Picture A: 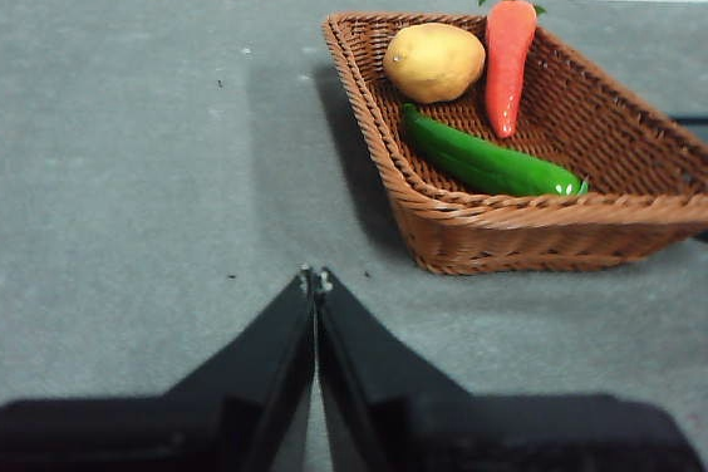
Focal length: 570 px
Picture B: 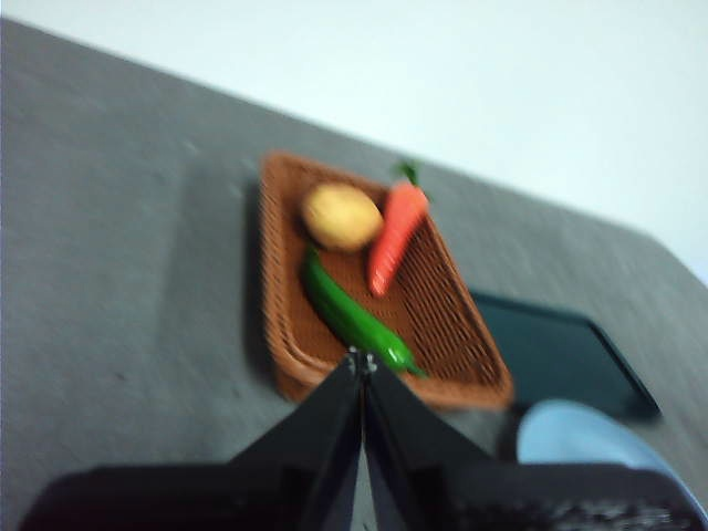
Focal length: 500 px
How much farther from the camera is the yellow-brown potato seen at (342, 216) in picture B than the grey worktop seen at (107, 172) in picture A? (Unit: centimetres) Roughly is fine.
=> 11 cm.
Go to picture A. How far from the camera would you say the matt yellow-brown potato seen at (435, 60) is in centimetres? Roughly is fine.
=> 44 cm.
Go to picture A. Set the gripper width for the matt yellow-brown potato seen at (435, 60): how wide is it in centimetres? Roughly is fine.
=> 8 cm.
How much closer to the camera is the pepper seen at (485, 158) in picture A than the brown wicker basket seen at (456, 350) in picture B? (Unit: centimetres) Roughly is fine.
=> 8 cm.
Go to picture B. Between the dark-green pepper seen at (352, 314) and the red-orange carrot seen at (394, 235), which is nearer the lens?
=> The dark-green pepper.
